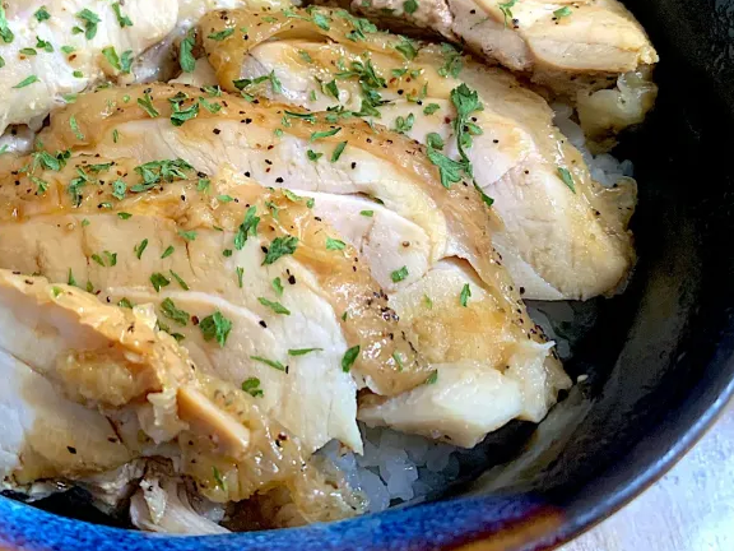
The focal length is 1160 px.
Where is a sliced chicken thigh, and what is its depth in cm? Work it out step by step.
Position in the image: (330, 185)
Edges: (105, 89), (567, 384)
Span in pixels = √((567 − 105)² + (384 − 89)²) = 548 px
Real span ≈ 7.8 cm
Depth = focal length × real span / span in pixels = 1160 × 7.8 / 548 = 16.5 cm
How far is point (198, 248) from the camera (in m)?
0.157
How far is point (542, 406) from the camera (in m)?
0.162
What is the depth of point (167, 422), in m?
0.148
